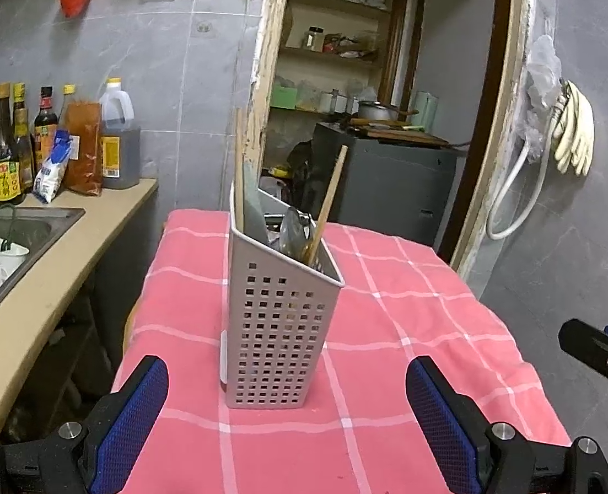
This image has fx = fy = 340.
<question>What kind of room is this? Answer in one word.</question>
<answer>Kitchen</answer>
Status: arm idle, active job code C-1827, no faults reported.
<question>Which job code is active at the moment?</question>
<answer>Job code C-1827</answer>
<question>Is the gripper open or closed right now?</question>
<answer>The gripper is open, with its two fingers spread wide apart.</answer>
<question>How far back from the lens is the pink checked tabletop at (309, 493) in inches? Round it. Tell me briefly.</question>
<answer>Roughly 8 in from the viewpoint.</answer>
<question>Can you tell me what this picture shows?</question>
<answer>A robot gripper faces a grey perforated holder full of utensils on a pink checked cloth, with bottles on a counter to the left and a doorway behind.</answer>
